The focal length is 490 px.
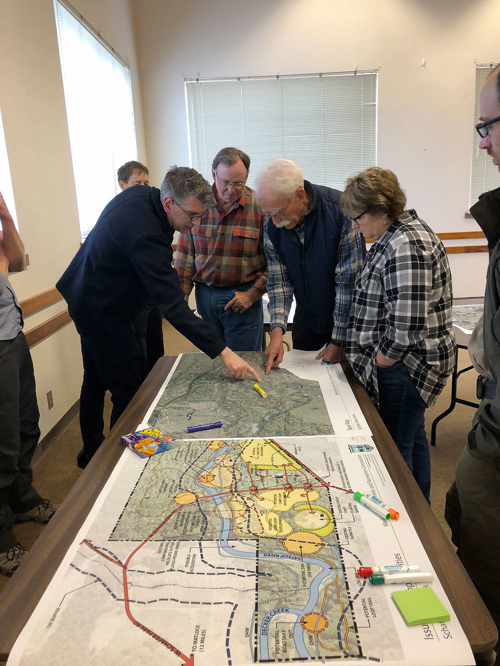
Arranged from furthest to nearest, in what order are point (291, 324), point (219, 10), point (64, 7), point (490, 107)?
point (219, 10), point (64, 7), point (291, 324), point (490, 107)

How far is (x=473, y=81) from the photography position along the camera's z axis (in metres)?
5.18

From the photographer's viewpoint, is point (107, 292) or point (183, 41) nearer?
point (107, 292)

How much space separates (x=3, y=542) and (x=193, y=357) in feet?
3.25

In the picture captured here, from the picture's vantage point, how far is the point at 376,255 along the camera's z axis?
1.53 metres

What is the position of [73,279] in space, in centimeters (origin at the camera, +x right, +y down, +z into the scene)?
(-75, -23, 207)

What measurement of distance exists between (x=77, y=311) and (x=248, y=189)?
38.7 inches

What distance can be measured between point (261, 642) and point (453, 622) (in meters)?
0.29

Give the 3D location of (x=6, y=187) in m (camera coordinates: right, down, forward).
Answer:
(-1.23, -0.74, 2.46)

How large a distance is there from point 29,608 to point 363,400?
41.2 inches

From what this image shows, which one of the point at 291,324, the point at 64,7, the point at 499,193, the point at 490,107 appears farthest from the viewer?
the point at 64,7

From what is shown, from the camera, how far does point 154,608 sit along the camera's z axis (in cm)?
77

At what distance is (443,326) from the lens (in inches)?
61.4

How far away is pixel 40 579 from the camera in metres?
0.84

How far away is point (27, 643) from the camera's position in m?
0.72

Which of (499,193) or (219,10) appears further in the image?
(219,10)

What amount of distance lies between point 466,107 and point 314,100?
1.63m

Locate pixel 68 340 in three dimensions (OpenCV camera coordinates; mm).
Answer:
(-1190, 49, 3209)

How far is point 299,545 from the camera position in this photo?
2.93 ft

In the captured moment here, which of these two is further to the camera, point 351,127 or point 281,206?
point 351,127

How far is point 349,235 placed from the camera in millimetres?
1850

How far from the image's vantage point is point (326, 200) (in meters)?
1.86

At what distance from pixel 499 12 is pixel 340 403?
18.1ft
